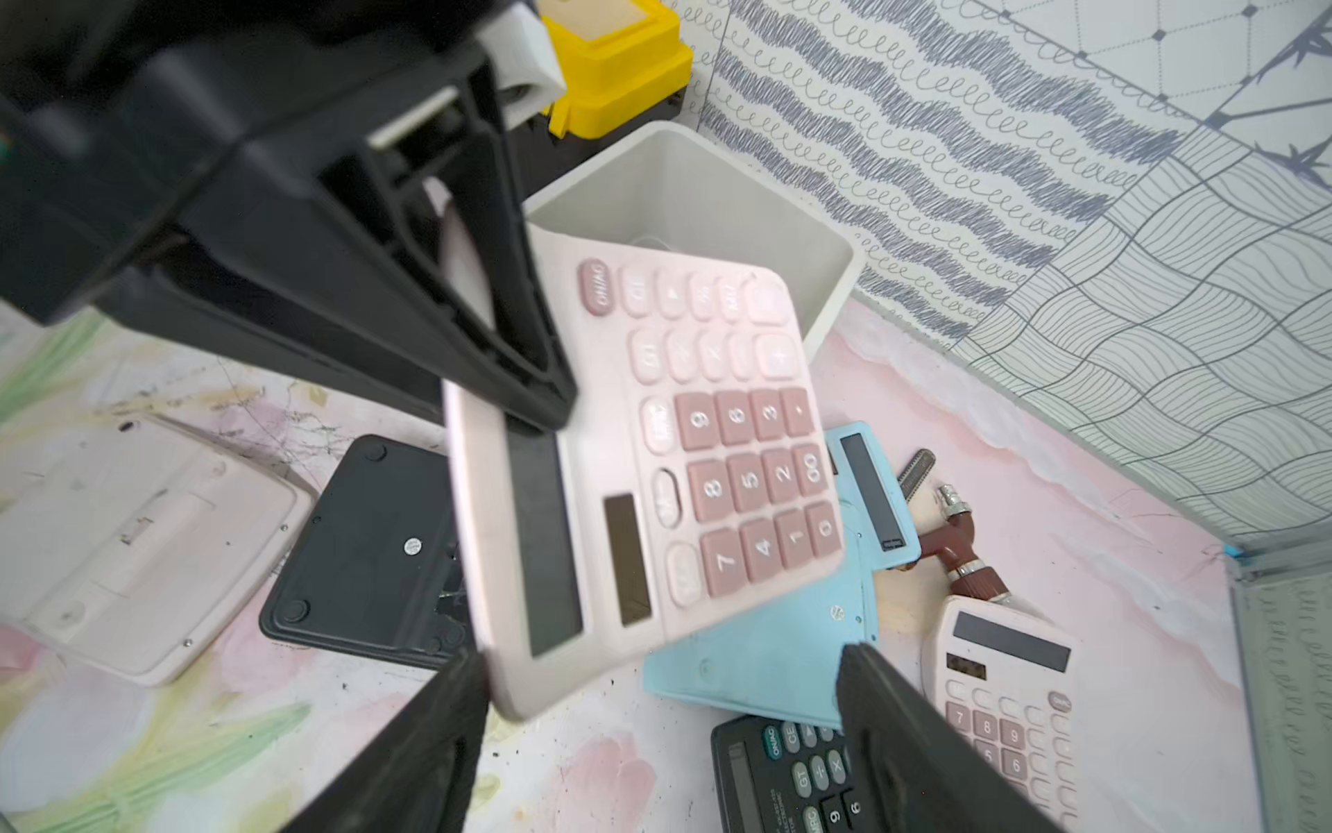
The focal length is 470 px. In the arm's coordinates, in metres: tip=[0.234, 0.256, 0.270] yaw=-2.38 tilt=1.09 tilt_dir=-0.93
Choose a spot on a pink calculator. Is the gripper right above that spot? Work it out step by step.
Pink calculator: at (649, 462)
Going straight down, the gripper lands at: (572, 731)
Error right in the picture ≈ 0.000 m
Error up in the picture ≈ 0.054 m
Picture right, in the arm's axes = (cos(yaw), sin(yaw)) = (cos(-2.38), sin(-2.38)) = (-0.724, -0.690)
Picture up, in the arm's axes = (-sin(yaw), cos(yaw)) = (0.690, -0.724)
Move = error right × picture right + error up × picture up = 0.000 × (-0.724, -0.690) + 0.054 × (0.690, -0.724) = (0.037, -0.039) m
Goal = tip + move = (0.234, 0.256) + (0.037, -0.039) = (0.271, 0.217) m
Length of the move = √(0.037² + (-0.039)²) = 0.054 m
Lined up (within 0.02 m)? 0.054 ≥ 0.02, so no
